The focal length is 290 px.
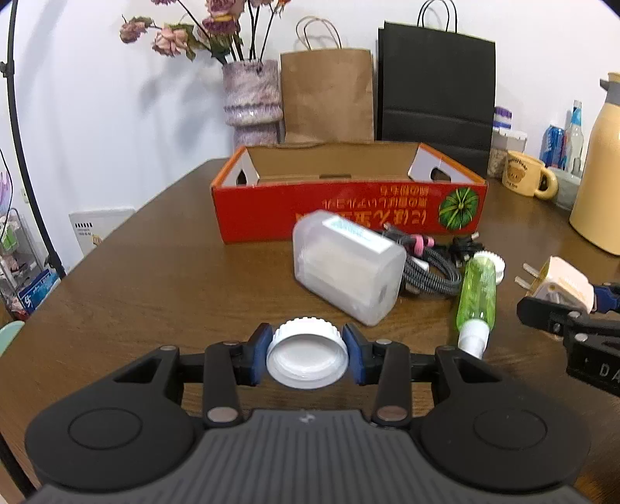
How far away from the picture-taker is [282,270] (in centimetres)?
29.1

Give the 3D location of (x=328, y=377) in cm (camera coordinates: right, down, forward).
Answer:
(0.9, 5.7, 13.1)

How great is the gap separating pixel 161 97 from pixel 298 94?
421 millimetres

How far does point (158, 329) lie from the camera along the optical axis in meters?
0.22

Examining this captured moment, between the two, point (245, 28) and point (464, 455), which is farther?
point (245, 28)

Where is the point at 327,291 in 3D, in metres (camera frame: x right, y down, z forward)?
(0.015, 0.027, 0.235)

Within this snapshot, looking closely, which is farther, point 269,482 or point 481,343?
point 481,343

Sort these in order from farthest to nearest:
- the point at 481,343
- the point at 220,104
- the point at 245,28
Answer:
the point at 220,104 > the point at 245,28 > the point at 481,343

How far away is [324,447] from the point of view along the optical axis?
49 millimetres

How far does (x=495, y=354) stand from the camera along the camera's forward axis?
7.37 inches

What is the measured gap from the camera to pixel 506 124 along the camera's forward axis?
500mm

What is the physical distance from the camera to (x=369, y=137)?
1.998ft

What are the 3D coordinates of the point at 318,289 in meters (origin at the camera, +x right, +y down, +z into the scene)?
(0.008, 0.026, 0.243)

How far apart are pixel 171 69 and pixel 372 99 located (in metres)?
0.56

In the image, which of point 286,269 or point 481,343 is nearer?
point 481,343

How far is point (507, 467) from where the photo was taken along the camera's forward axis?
0.04 m

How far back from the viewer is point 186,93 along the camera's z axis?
658mm

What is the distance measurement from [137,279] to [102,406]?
271mm

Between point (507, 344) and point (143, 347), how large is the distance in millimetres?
305

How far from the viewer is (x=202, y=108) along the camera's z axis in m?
0.68

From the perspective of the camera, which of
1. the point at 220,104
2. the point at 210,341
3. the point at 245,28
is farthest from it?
the point at 220,104

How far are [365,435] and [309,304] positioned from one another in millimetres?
197

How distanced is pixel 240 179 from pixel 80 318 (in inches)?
11.44
